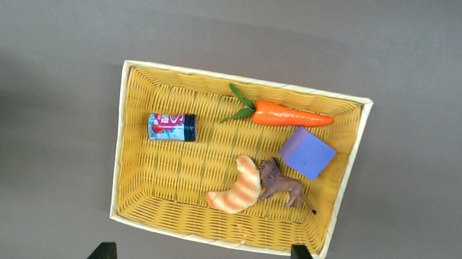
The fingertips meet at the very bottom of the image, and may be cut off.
Which way should the end effector shift to line up with the yellow basket @ x=164, y=178, left or right?
Answer:
left
Give the along-axis distance from the fingertip plane to the yellow basket @ x=164, y=178. Give it in mm. Leave out the unit.
Answer:
395
